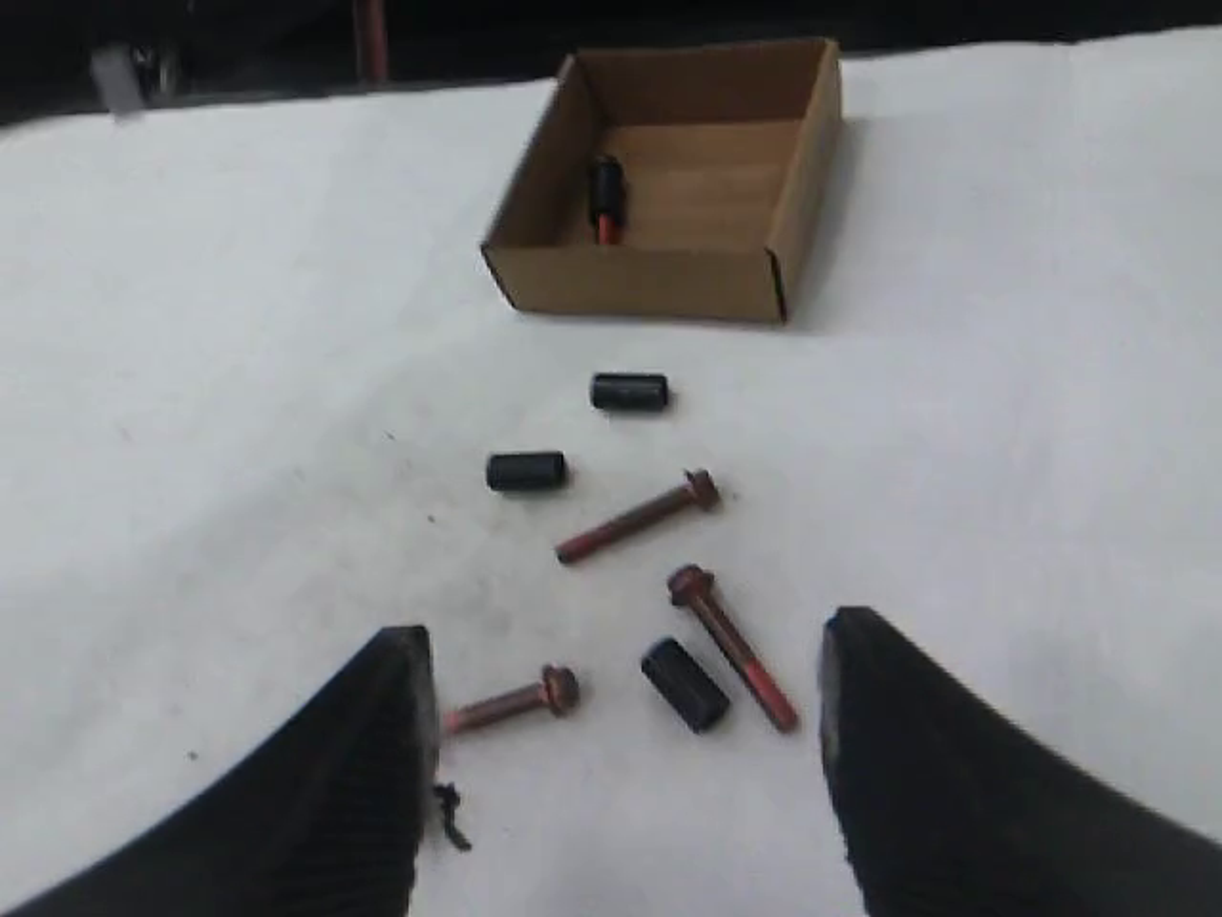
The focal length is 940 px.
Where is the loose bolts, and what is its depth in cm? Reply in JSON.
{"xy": [640, 516], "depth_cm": 40.1}
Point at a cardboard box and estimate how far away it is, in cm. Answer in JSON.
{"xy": [640, 283], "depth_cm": 44.7}
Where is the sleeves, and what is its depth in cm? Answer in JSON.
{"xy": [629, 390], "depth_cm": 42.5}
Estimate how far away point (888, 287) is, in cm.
44.8
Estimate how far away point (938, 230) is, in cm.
46.1
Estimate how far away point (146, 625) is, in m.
0.445
